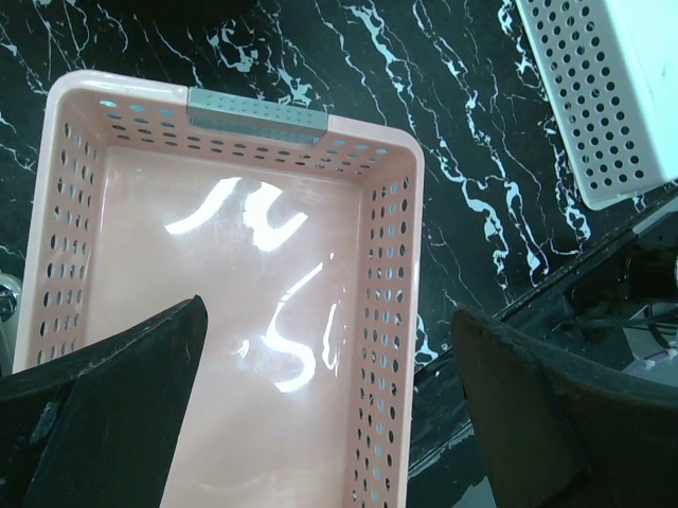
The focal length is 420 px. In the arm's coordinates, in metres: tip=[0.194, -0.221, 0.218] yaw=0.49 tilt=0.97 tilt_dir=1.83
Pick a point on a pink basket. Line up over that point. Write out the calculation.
Pink basket: pixel (273, 211)
Going straight down, the gripper lands at: (257, 296)
Offset right in the picture ~ 0.011 m
Offset up in the picture ~ 0.065 m
Picture right, in the arm's axes = (cos(yaw), sin(yaw)) = (cos(0.49), sin(0.49)) = (0.882, 0.471)
Picture up, in the arm's axes = (-sin(yaw), cos(yaw)) = (-0.471, 0.882)
Move = offset right * picture right + offset up * picture up = 0.011 * (0.882, 0.471) + 0.065 * (-0.471, 0.882) = (-0.021, 0.063) m
Goal = tip + move = (0.194, -0.221) + (-0.021, 0.063) = (0.173, -0.158) m
Distance to move = sqrt((-0.021)**2 + 0.063**2) = 0.066 m
Already lined up (within 0.02 m)? 0.066 >= 0.02, so no
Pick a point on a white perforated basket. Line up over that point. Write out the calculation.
White perforated basket: pixel (604, 52)
Going straight down, the gripper lands at: (257, 296)
Offset right in the picture ~ 0.314 m
Offset up in the picture ~ 0.227 m
Picture right, in the arm's axes = (cos(yaw), sin(yaw)) = (cos(0.49), sin(0.49)) = (0.882, 0.471)
Picture up, in the arm's axes = (-sin(yaw), cos(yaw)) = (-0.471, 0.882)
Move = offset right * picture right + offset up * picture up = 0.314 * (0.882, 0.471) + 0.227 * (-0.471, 0.882) = (0.170, 0.348) m
Goal = tip + move = (0.194, -0.221) + (0.170, 0.348) = (0.364, 0.127) m
Distance to move = sqrt(0.170**2 + 0.348**2) = 0.387 m
Already lined up (within 0.02 m)? 0.387 >= 0.02, so no
